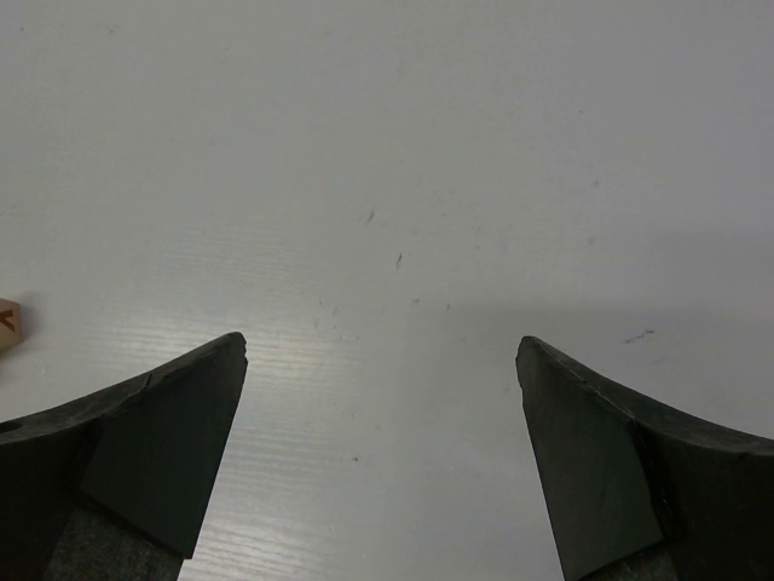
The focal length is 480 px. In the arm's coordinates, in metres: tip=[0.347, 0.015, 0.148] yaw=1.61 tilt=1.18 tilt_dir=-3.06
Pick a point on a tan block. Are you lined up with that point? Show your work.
Tan block: at (12, 338)
Spot straight below the gripper: (415, 389)
Error right in the image ~ -0.262 m
Error up in the image ~ 0.032 m
Image right, in the arm's axes = (cos(yaw), sin(yaw)) = (cos(1.61), sin(1.61)) = (-0.039, 0.999)
Image up, in the arm's axes = (-sin(yaw), cos(yaw)) = (-0.999, -0.039)
Move = error right * image right + error up * image up = -0.262 * (-0.039, 0.999) + 0.032 * (-0.999, -0.039) = (-0.022, -0.263) m
New position = tip + move = (0.347, 0.015) + (-0.022, -0.263) = (0.325, -0.248) m
Length of the move = sqrt((-0.022)**2 + (-0.263)**2) = 0.264 m
Lined up (within 0.02 m)? 0.264 >= 0.02, so no
